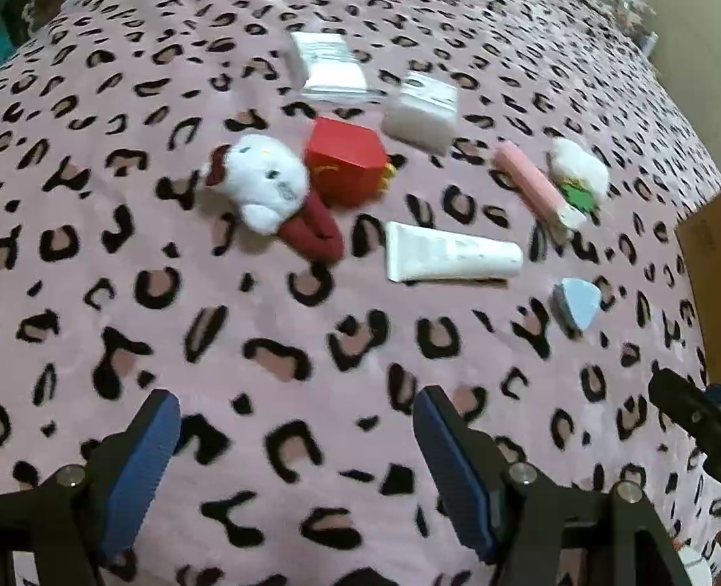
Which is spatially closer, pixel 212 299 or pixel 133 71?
pixel 212 299

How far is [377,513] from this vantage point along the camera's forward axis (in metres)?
0.212

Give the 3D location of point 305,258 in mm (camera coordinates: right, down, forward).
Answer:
(-38, -24, 276)

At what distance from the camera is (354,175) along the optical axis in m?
0.271

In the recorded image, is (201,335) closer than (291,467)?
No

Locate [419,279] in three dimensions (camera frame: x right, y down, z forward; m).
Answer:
(0.043, -0.009, 0.286)

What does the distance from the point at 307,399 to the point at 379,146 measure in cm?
18.1

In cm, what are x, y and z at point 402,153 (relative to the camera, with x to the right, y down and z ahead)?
(4.0, -12.1, 33.7)

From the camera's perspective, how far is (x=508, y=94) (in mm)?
435

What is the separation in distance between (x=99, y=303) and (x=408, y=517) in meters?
0.243

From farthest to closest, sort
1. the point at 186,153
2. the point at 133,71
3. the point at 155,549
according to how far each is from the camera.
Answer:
the point at 133,71 → the point at 186,153 → the point at 155,549

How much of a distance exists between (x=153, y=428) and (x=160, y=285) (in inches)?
7.04

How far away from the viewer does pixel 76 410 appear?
0.192 metres

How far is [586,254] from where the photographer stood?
33.4 cm

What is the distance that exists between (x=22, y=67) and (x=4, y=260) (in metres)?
0.308

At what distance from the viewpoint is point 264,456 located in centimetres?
21.2

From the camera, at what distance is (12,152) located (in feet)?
0.816

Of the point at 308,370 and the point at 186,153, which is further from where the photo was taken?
the point at 186,153

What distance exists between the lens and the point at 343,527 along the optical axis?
0.204 metres

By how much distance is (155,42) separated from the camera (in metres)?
0.348

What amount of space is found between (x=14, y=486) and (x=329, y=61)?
0.437 metres

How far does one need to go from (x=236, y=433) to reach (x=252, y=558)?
0.076m

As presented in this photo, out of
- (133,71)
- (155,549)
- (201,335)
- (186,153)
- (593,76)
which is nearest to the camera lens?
(155,549)
